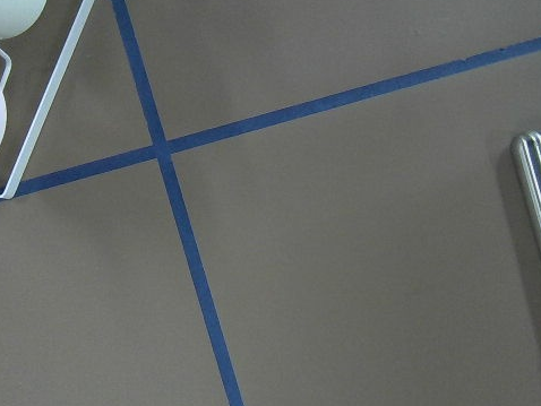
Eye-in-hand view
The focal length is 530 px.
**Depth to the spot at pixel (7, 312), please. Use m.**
0.38

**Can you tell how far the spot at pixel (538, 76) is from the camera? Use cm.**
40

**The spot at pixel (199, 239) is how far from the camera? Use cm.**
38

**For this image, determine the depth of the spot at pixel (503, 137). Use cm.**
40

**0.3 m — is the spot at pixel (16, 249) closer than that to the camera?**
No.

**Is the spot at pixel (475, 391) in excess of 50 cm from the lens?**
No.

